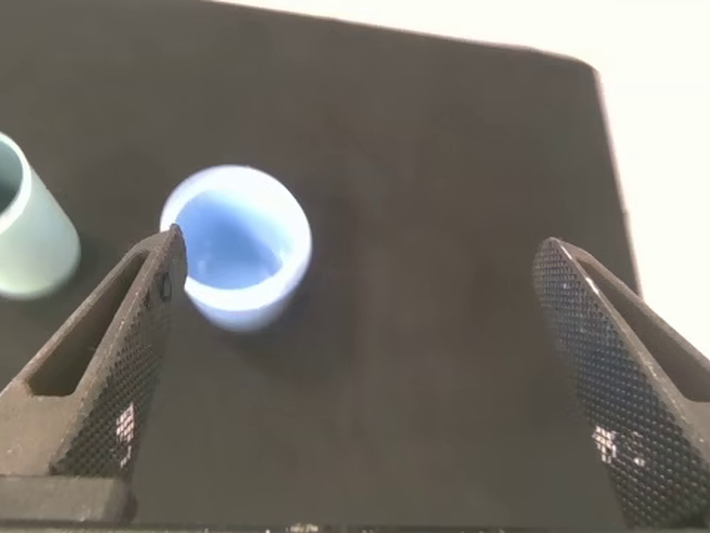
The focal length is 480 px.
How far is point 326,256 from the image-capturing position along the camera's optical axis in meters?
0.377

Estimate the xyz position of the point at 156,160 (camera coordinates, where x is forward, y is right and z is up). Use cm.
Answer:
(37.8, -16.1, 8.5)

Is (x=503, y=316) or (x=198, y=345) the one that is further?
(x=503, y=316)

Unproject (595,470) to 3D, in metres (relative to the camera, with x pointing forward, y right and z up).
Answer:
(0.356, 0.174, -0.148)

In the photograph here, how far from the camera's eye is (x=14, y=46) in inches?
15.53

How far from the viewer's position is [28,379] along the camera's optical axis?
0.077 metres

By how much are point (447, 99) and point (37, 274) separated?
37.4cm

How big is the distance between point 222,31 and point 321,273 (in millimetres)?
254

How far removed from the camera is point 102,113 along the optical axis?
1.263 feet

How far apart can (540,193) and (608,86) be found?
6.56 inches

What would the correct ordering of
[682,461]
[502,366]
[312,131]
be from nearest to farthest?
[682,461], [502,366], [312,131]

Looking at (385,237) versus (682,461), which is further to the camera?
(385,237)

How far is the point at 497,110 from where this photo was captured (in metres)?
0.471

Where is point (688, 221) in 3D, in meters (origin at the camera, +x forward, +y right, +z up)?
(0.440, 0.295, 0.040)

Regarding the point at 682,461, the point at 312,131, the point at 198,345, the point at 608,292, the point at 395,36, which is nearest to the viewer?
the point at 682,461

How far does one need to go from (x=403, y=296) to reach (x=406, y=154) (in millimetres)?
133

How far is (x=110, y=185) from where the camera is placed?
363mm

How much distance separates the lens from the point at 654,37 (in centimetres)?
48.3

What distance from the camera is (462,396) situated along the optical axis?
1.173ft

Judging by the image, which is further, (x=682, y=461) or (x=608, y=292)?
(x=608, y=292)

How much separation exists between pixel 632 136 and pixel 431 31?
0.733 feet

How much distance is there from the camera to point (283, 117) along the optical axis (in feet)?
1.372

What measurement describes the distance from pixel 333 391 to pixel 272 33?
1.101 ft
